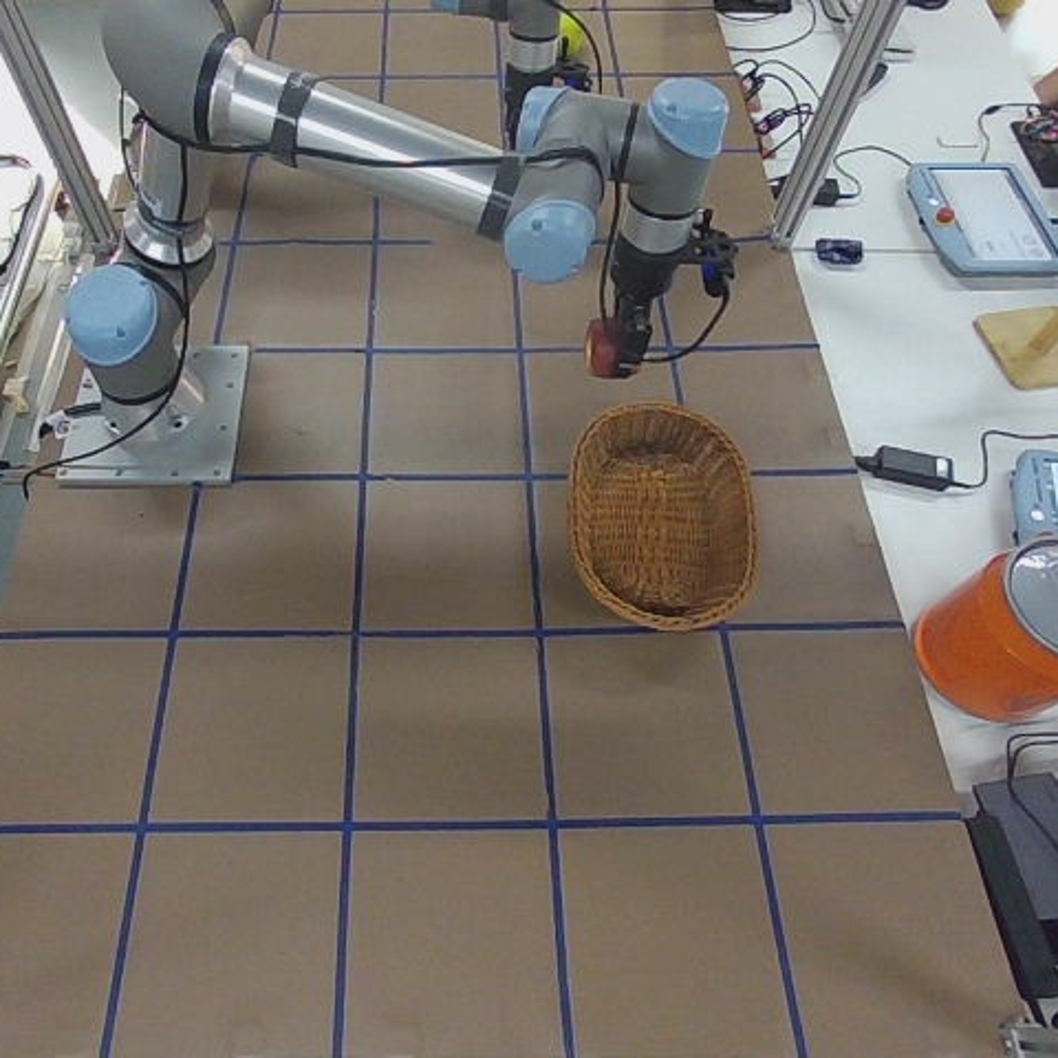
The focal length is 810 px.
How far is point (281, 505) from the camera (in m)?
1.16
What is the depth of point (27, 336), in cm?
235.0
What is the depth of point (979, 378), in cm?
136.4
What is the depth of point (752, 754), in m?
0.98
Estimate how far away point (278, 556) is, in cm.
112.0
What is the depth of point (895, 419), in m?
1.32
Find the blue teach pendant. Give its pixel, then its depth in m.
(984, 219), 1.514 m
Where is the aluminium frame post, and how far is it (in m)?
(867, 47), 1.101 m
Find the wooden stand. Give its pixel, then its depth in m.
(1034, 347), 1.376 m
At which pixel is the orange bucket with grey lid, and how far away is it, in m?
(1034, 627), 0.920 m
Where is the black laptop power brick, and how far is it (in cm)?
(924, 470), 124.8 cm
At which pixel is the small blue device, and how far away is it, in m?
(827, 250), 1.494 m
